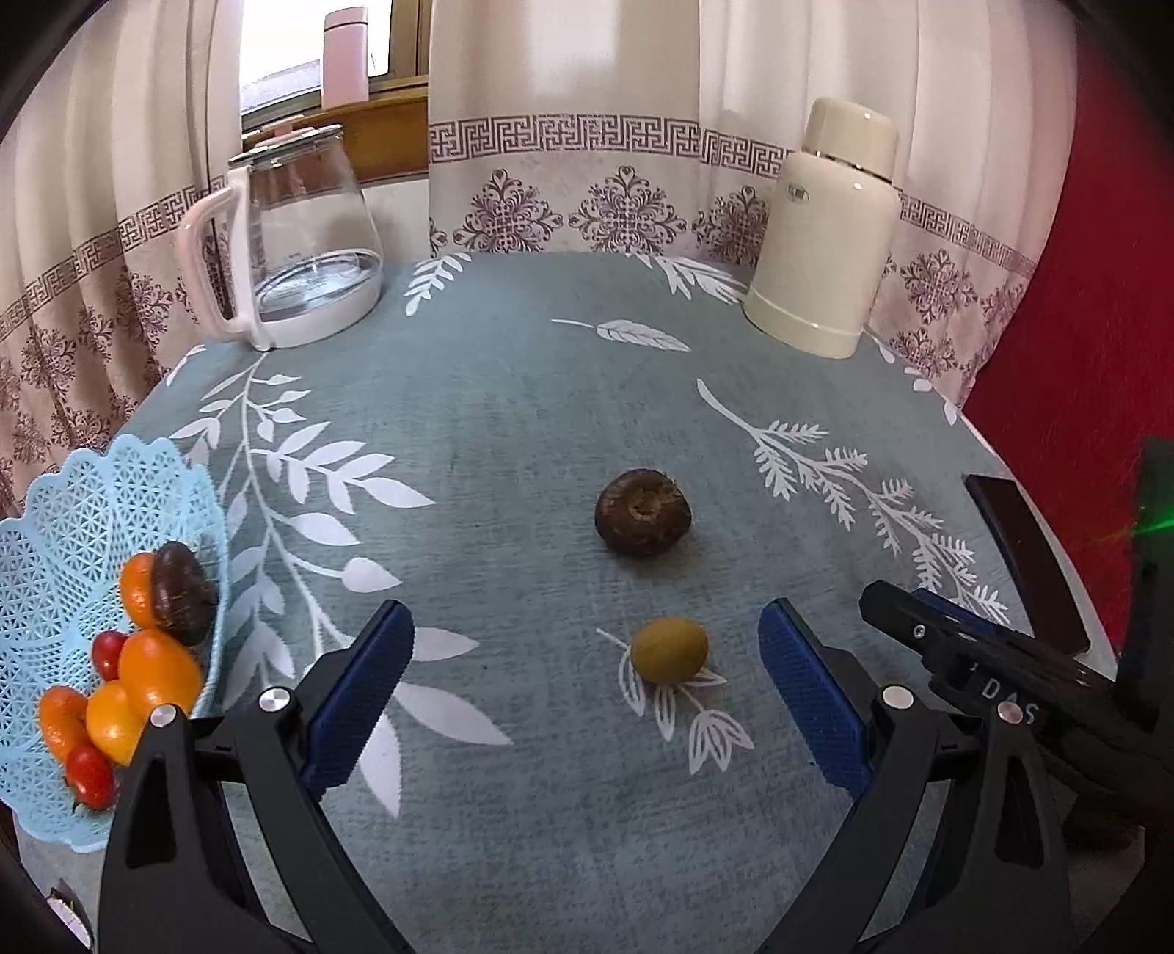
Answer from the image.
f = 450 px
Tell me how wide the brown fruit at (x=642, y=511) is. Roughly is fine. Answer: 4 centimetres
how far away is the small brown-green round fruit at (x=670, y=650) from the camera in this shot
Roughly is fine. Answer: 15 centimetres
